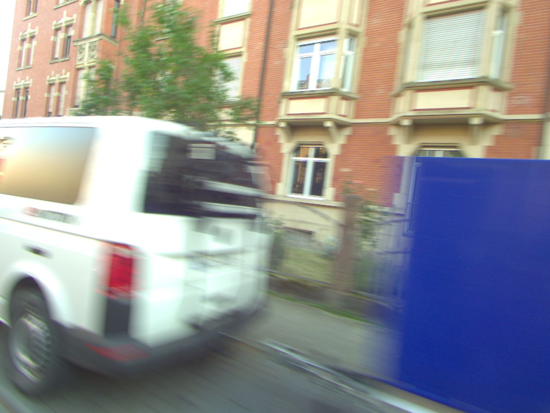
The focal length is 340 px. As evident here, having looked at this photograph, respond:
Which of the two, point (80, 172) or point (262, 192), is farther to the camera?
point (262, 192)

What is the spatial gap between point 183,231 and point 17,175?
144cm

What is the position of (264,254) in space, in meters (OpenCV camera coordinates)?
(-0.10, 0.46, 3.34)

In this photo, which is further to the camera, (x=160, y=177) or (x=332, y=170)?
(x=332, y=170)

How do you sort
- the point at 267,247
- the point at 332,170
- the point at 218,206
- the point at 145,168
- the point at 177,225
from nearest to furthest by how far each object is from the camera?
the point at 145,168, the point at 177,225, the point at 218,206, the point at 267,247, the point at 332,170

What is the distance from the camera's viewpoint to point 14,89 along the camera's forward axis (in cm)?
2553

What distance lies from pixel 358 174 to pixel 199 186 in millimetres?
9676

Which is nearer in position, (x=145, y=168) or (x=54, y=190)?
(x=145, y=168)

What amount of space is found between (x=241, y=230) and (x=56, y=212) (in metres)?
1.35

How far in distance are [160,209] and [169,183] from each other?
0.64 feet

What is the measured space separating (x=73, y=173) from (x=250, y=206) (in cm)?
140

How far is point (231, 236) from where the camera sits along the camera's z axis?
279 cm

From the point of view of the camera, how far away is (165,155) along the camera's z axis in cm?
235

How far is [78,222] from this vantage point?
2186 millimetres

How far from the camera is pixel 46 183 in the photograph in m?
2.44

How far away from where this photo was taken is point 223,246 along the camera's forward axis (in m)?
2.68

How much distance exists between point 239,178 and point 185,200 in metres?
0.95

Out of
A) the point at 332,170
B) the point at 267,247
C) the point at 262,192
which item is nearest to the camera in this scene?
the point at 262,192

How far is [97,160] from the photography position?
2.24 metres

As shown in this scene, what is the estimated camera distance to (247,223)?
301 centimetres

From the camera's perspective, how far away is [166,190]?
232cm

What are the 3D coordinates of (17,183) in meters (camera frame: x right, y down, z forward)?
(-2.02, -0.17, 2.68)

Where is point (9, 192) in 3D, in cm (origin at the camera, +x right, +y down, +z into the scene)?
(-207, -11, 266)
